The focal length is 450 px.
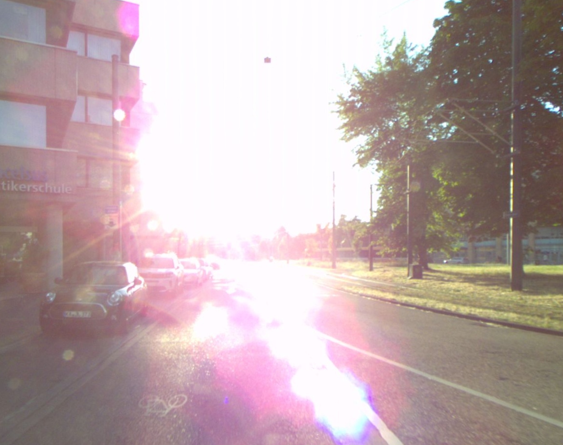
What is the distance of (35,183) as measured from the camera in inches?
628

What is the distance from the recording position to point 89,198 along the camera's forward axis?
25.8 meters

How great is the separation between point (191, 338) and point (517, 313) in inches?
366

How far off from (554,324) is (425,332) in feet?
11.6

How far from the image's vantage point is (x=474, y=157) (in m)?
22.6

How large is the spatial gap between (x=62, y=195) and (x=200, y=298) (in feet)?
21.3

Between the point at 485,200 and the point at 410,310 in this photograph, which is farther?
the point at 485,200

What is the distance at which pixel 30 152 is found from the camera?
16034 millimetres

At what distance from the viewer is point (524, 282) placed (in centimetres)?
2075

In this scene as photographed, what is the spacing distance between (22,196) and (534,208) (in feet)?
69.3

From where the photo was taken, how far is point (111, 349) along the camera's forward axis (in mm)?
7766

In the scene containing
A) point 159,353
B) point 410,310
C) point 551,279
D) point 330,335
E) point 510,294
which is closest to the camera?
point 159,353

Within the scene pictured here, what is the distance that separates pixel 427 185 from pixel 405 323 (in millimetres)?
18675

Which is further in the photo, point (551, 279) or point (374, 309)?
point (551, 279)

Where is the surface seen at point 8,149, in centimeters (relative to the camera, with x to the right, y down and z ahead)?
(-997, -261, 1570)

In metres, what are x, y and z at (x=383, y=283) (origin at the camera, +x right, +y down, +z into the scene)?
(5.74, 3.53, 25.84)

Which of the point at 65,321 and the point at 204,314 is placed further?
the point at 204,314

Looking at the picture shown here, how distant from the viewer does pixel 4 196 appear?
50.7 feet

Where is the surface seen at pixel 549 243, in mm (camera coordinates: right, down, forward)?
(47198, 4153, 83827)

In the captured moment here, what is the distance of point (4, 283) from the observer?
2209 centimetres

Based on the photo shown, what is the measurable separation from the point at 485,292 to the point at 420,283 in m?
5.34

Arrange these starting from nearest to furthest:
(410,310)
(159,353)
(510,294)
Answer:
1. (159,353)
2. (410,310)
3. (510,294)

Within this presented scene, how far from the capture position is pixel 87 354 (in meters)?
7.36
